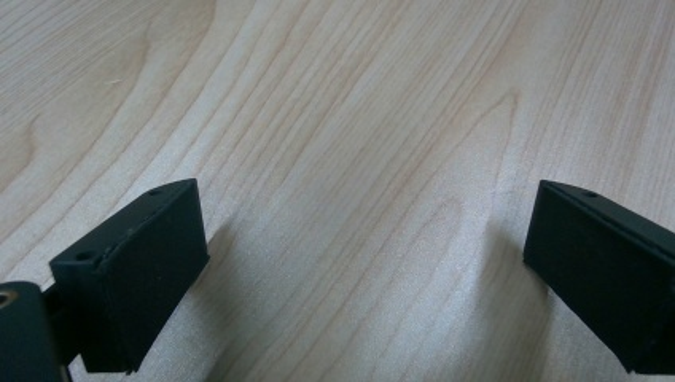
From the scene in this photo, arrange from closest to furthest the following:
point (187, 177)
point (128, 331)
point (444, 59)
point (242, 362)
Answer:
1. point (128, 331)
2. point (242, 362)
3. point (187, 177)
4. point (444, 59)

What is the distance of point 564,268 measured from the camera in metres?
0.075

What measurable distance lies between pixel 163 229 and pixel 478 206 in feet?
0.278

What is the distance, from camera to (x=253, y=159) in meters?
0.110

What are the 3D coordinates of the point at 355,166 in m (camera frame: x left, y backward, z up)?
(-0.006, -0.109, 0.008)

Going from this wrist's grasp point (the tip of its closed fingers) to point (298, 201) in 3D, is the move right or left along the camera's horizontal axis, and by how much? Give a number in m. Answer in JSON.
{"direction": "left", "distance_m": 0.022}

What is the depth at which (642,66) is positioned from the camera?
0.416 feet

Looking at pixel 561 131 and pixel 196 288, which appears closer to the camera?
pixel 196 288

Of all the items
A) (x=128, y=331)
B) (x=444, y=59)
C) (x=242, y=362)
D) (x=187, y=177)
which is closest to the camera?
(x=128, y=331)

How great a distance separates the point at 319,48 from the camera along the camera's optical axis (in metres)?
0.130

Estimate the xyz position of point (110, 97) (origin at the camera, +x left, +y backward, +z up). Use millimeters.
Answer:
(79, -120, 33)

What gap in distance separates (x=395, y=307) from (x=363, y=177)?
39mm

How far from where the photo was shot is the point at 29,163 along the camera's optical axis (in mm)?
109

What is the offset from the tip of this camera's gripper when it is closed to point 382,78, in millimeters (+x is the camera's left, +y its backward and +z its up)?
(-6, -12, 42)

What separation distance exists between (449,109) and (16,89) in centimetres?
15.2

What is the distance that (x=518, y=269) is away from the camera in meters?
0.096

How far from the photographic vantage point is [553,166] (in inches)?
4.30

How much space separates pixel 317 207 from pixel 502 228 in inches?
2.15

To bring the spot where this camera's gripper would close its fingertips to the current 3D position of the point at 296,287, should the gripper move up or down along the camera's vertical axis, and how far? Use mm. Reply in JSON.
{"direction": "down", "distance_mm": 24}

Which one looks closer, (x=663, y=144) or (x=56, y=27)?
(x=663, y=144)

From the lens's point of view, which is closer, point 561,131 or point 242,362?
point 242,362

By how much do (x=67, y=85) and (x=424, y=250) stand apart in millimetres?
135

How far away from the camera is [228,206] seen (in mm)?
103

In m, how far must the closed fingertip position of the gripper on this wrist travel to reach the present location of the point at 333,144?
0.021

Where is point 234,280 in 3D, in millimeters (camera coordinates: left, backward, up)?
(28, -94, -25)

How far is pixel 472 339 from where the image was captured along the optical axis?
8.8 cm

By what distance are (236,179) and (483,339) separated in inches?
3.26
